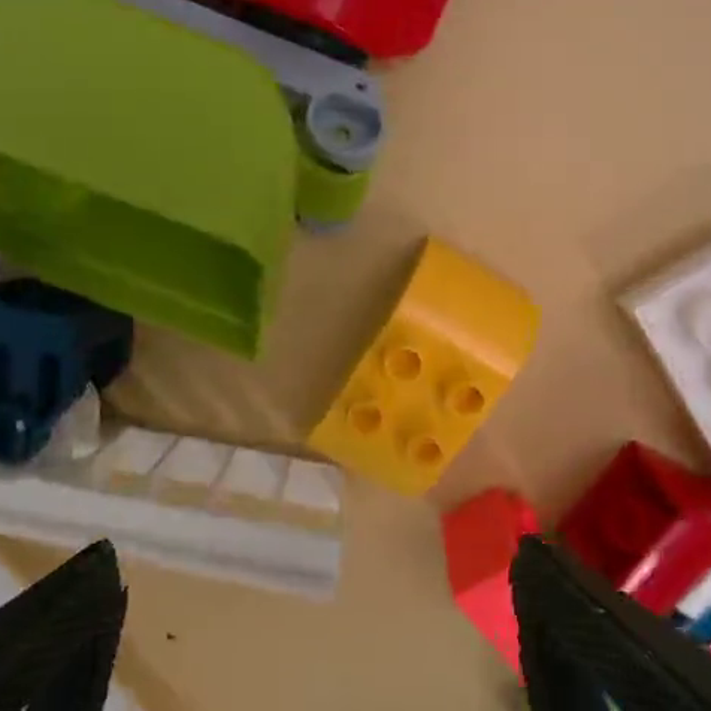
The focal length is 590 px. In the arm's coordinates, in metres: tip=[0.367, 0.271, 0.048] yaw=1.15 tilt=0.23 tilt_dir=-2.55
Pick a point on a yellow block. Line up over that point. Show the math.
Yellow block: at (429, 368)
Spot straight below the gripper: (357, 436)
Offset right in the image: about 0.016 m
Offset up in the image: about 0.019 m
Image right, in the arm's axes = (cos(yaw), sin(yaw)) = (cos(1.15), sin(1.15)) = (0.408, 0.913)
Image up, in the arm's axes = (-sin(yaw), cos(yaw)) = (-0.913, 0.408)
Move = offset right * image right + offset up * image up = 0.016 * (0.408, 0.913) + 0.019 * (-0.913, 0.408) = (-0.011, 0.022) m
Goal = tip + move = (0.367, 0.271) + (-0.011, 0.022) = (0.356, 0.293) m
Distance to move = sqrt((-0.011)^2 + 0.022^2) = 0.025 m
Already lined up (within 0.02 m)? 0.025 >= 0.02, so no
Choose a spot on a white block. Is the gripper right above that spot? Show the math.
White block: at (148, 510)
Spot straight below the gripper: (357, 436)
Offset right in the image: about -0.044 m
Offset up in the image: about -0.011 m
Image right, in the arm's axes = (cos(yaw), sin(yaw)) = (cos(1.15), sin(1.15)) = (0.408, 0.913)
Image up, in the arm's axes = (-sin(yaw), cos(yaw)) = (-0.913, 0.408)
Move = offset right * image right + offset up * image up = -0.044 * (0.408, 0.913) + (-0.011) * (-0.913, 0.408) = (-0.008, -0.045) m
Goal = tip + move = (0.367, 0.271) + (-0.008, -0.045) = (0.359, 0.226) m
Distance to move = sqrt((-0.008)^2 + (-0.045)^2) = 0.046 m
Lined up (within 0.02 m)? 0.046 >= 0.02, so no
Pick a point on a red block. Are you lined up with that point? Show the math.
Red block: at (483, 556)
Spot straight below the gripper: (357, 436)
Offset right in the image: about 0.033 m
Offset up in the image: about -0.031 m
Image right, in the arm's axes = (cos(yaw), sin(yaw)) = (cos(1.15), sin(1.15)) = (0.408, 0.913)
Image up, in the arm's axes = (-sin(yaw), cos(yaw)) = (-0.913, 0.408)
Move = offset right * image right + offset up * image up = 0.033 * (0.408, 0.913) + (-0.031) * (-0.913, 0.408) = (0.042, 0.017) m
Goal = tip + move = (0.367, 0.271) + (0.042, 0.017) = (0.409, 0.288) m
Distance to move = sqrt(0.042^2 + 0.017^2) = 0.045 m
Lined up (within 0.02 m)? 0.045 >= 0.02, so no
